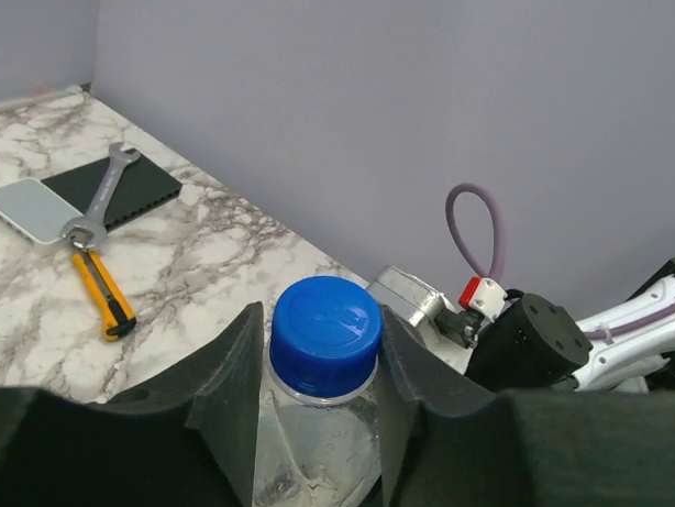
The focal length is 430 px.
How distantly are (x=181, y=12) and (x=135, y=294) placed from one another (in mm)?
450

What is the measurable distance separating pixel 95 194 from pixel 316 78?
356 millimetres

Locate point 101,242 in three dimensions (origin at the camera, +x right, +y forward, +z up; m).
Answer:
(-0.288, 0.525, 0.013)

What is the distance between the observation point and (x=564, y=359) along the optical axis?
0.258m

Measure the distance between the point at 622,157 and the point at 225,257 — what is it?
22.59 inches

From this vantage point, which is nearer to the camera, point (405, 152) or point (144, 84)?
point (405, 152)

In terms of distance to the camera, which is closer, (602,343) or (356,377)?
(356,377)

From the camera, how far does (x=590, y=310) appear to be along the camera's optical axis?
701 millimetres

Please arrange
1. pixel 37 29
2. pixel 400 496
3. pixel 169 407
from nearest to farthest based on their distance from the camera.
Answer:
pixel 169 407 → pixel 400 496 → pixel 37 29

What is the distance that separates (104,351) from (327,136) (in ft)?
1.456

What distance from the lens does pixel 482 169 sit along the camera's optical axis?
2.115 ft

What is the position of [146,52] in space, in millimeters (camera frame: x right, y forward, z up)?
(-323, 731, 340)

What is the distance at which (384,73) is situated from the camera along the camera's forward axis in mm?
622

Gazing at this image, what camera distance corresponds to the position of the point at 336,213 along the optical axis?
0.765m

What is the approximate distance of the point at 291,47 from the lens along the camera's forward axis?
0.647m

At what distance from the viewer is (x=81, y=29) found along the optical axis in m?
0.707

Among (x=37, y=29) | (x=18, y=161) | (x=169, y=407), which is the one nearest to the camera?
(x=169, y=407)

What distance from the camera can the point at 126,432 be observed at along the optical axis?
0.048 metres

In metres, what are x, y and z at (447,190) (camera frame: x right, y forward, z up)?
(0.174, 0.678, 0.099)

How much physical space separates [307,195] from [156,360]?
38.9 cm

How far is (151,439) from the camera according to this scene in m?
0.054

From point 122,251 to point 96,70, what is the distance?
423mm
